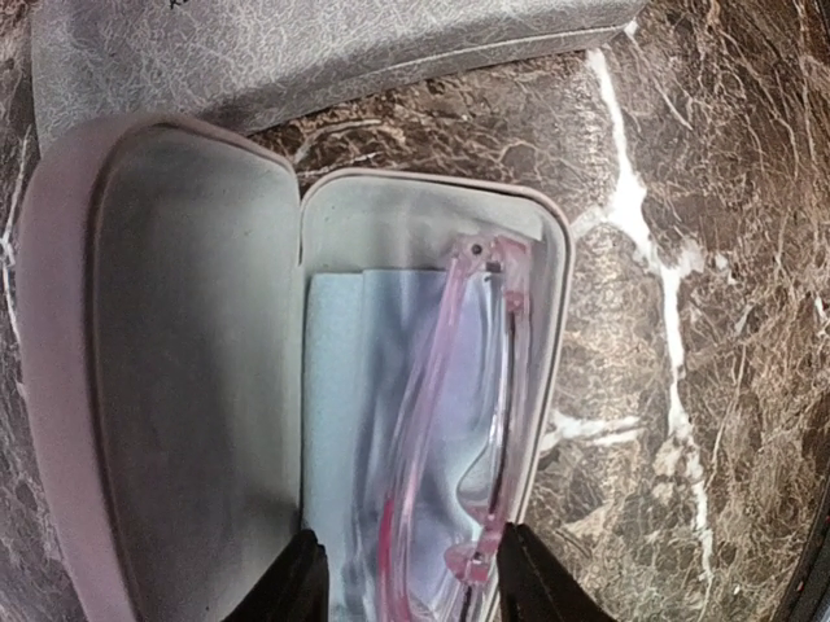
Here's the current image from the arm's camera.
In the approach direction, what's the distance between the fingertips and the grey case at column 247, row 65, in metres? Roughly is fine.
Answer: 0.03 metres or so.
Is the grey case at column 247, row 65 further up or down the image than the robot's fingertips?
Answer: In the image, the grey case at column 247, row 65 appears further up.
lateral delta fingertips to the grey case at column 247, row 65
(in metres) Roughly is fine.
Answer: Roughly 0.04 metres left for the grey case at column 247, row 65.
